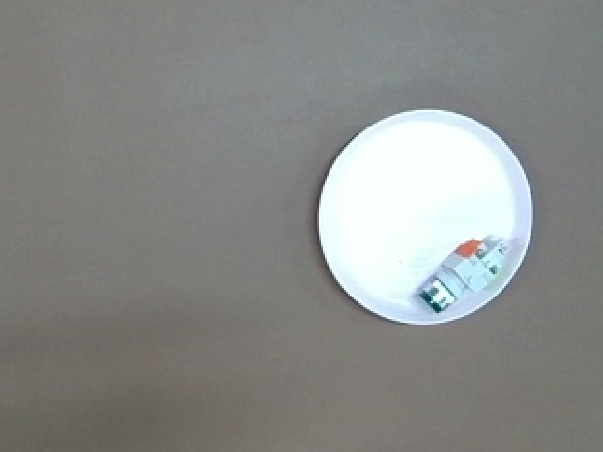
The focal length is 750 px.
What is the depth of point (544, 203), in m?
0.659
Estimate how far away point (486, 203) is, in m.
0.654
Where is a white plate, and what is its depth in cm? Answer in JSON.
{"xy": [426, 182], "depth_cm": 65.3}
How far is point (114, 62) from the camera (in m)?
0.645
